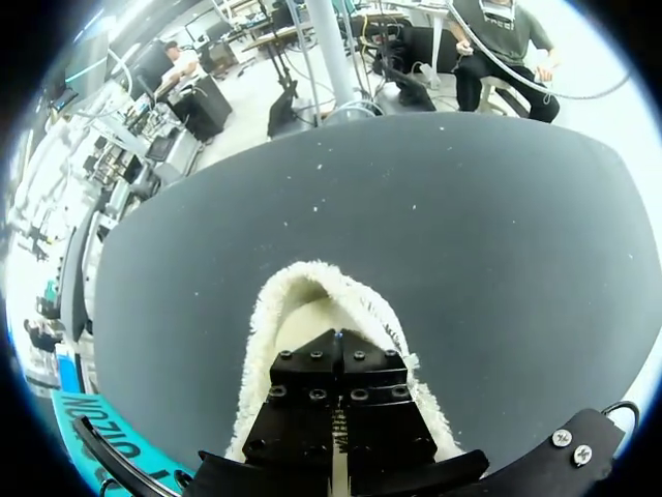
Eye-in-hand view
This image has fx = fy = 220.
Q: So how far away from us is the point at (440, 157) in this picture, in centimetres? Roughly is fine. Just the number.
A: 16
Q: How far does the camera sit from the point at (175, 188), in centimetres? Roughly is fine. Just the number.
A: 24
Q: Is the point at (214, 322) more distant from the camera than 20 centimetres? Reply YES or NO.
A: NO
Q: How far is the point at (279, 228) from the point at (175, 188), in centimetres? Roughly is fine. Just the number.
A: 21
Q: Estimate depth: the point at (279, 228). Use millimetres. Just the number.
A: 167
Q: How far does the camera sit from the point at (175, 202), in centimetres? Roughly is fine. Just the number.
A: 22
